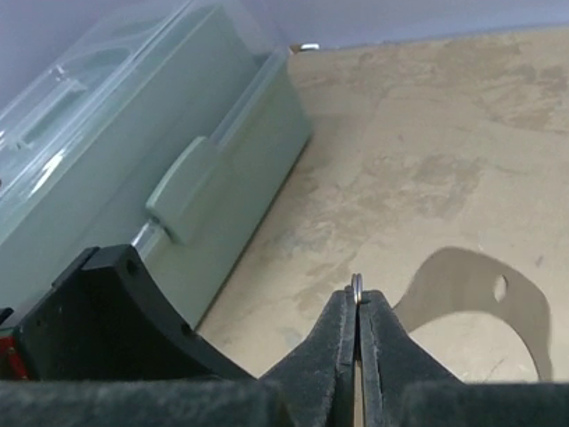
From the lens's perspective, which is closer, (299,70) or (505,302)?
(505,302)

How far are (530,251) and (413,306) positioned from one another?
10.5 cm

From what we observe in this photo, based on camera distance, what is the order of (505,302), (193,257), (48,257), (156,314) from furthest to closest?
(193,257)
(48,257)
(505,302)
(156,314)

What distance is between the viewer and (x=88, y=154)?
50.9 cm

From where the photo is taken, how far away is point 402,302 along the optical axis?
49.8cm

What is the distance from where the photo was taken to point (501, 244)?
19.19 inches

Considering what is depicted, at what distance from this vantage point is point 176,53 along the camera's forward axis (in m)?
0.574

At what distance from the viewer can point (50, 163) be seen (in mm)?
496

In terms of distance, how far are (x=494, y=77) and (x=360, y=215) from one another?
225mm

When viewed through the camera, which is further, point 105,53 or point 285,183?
point 285,183

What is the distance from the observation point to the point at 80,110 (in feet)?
1.753

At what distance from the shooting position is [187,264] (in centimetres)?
57.2

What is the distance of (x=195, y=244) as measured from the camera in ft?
1.897

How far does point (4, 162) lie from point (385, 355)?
49.7cm

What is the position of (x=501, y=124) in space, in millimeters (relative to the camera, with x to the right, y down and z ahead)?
(220, -90, 590)

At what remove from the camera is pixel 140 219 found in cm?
53.9

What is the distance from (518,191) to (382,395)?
47.9cm

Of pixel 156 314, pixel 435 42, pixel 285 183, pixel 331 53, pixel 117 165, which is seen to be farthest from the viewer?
pixel 331 53

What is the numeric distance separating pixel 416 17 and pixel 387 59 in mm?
75

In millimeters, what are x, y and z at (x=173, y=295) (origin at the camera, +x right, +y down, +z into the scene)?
(-97, 72, 563)

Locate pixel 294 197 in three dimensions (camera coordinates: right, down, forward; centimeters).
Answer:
(1.3, -1.8, 67.0)

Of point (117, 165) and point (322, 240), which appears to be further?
point (322, 240)

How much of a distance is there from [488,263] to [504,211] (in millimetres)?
57
